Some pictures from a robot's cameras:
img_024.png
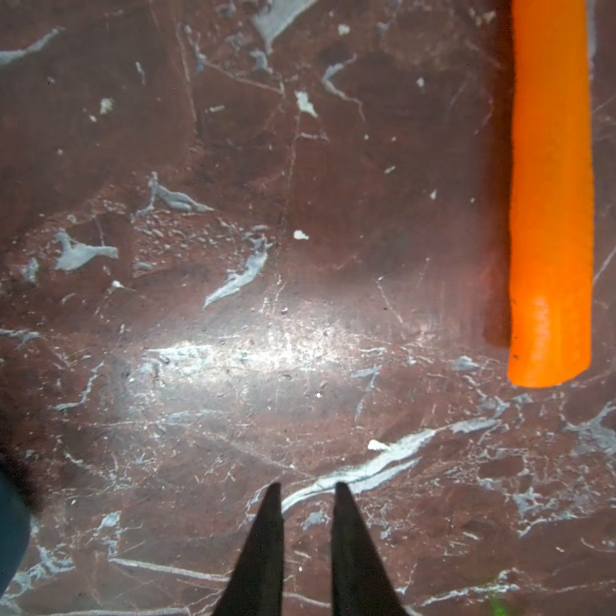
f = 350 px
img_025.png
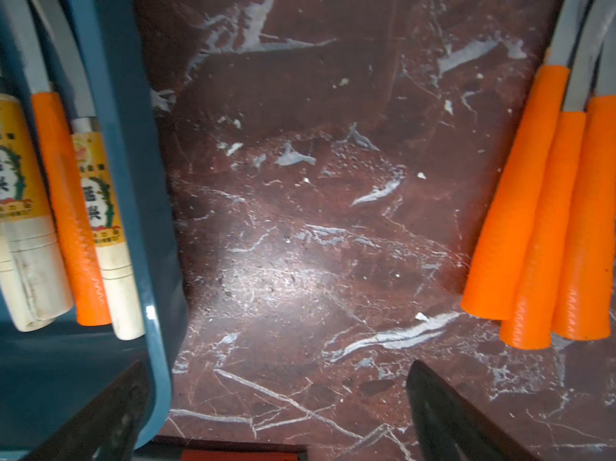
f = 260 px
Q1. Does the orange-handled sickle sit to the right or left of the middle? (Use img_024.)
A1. Right.

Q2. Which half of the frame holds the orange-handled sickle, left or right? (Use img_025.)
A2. Right.

